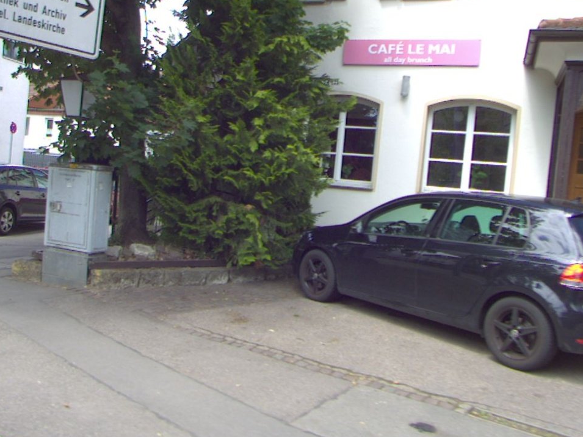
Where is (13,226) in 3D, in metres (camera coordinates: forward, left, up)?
(12.50, 5.95, -0.16)

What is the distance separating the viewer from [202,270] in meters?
7.67

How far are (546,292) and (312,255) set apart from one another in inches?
115

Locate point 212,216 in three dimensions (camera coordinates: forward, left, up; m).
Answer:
(8.08, 1.07, 0.03)

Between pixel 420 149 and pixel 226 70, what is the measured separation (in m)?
3.82

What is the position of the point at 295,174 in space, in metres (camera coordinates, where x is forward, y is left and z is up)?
(7.49, -0.04, 0.52)

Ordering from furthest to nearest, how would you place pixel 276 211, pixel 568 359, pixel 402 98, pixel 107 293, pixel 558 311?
pixel 402 98
pixel 276 211
pixel 107 293
pixel 568 359
pixel 558 311

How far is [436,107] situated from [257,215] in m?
4.16

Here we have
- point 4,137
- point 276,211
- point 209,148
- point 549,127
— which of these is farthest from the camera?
point 4,137

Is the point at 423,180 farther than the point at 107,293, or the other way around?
the point at 423,180

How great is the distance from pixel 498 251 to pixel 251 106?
3324 mm

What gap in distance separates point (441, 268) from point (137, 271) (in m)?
3.43

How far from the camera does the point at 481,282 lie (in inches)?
224

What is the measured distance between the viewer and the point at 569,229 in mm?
5321

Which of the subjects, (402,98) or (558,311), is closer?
(558,311)

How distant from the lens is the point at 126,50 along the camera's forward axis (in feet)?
25.7

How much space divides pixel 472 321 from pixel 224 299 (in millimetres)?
2844

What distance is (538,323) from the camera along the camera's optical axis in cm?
531

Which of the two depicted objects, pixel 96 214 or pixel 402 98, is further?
pixel 402 98

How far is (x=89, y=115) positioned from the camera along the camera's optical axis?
6888 millimetres

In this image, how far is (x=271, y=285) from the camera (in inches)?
323

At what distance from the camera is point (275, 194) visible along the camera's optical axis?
302 inches

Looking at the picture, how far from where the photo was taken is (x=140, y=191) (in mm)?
7965
